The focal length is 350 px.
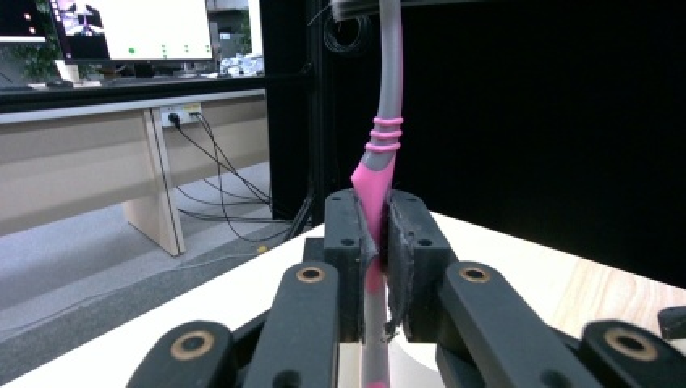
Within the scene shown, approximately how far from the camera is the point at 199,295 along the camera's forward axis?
373 millimetres

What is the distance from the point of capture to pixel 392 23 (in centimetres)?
8.8

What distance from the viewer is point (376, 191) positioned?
0.086 m

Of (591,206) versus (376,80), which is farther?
(376,80)

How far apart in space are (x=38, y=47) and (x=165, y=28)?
2.005 ft

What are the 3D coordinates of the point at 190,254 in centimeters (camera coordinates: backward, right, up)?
(-157.3, -68.5, -27.1)

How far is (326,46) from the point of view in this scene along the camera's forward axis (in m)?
1.196

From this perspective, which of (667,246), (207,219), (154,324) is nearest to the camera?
(154,324)

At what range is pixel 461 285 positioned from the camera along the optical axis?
0.211 feet

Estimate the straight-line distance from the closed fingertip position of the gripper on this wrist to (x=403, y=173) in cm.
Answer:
109.5

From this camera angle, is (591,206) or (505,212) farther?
(505,212)

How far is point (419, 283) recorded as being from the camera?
0.243 ft

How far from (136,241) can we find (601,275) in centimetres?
180.7

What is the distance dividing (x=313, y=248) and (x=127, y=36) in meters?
1.700

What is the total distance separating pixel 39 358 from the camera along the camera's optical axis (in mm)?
1067

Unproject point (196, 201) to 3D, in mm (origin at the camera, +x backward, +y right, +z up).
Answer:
(-2041, -851, -40)

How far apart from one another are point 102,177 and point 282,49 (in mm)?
786

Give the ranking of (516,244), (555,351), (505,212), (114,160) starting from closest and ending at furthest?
(555,351) < (516,244) < (505,212) < (114,160)

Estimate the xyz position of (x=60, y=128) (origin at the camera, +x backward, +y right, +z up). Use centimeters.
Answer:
(-111.4, -90.3, 21.1)

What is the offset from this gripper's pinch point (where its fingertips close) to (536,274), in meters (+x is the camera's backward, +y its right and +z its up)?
(-0.296, 0.217, -0.086)

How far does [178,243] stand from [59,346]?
1.769ft

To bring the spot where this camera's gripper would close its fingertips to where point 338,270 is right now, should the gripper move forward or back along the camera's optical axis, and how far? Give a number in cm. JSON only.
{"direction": "back", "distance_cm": 3.9}

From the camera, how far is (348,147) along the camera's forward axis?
1.335 meters

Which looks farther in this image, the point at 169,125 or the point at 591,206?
the point at 169,125

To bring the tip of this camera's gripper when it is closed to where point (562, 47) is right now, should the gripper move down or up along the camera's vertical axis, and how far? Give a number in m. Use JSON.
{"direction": "up", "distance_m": 0.347}

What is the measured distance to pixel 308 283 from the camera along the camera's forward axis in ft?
0.214

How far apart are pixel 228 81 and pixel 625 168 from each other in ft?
3.373
